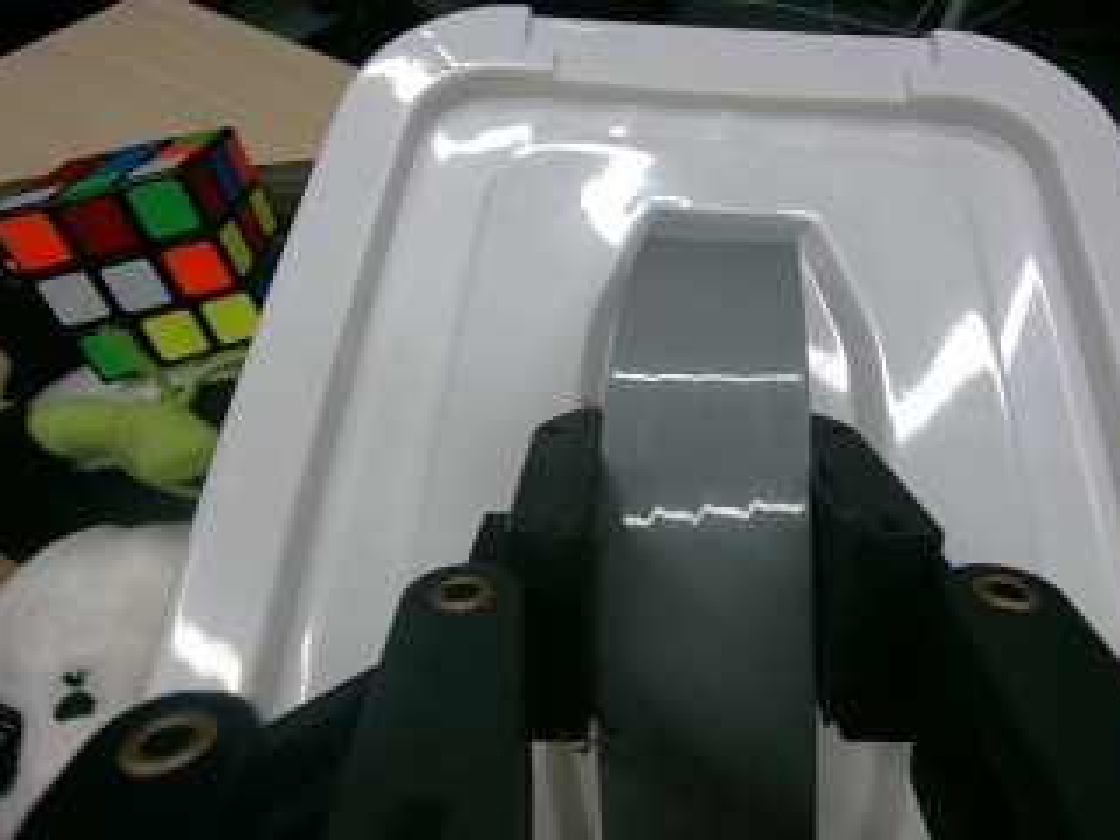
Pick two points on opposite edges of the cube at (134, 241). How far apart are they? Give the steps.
Real size ≈ 6.3 cm
Edge pixels: (110, 152), (167, 362)
Size in the image = √((167 − 110)² + (362 − 152)²) = 218 px
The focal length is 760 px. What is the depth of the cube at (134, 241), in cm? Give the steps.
Distance = focal length × real size / size in the image = 760 × 6.3 / 218 = 22.0 cm
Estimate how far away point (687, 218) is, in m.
0.152
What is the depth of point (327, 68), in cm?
53.4
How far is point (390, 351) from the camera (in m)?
0.136
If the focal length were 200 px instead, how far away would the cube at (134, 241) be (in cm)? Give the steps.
Distance = focal length × real size / size in the image = 200 × 6.3 / 218 = 5.8 cm
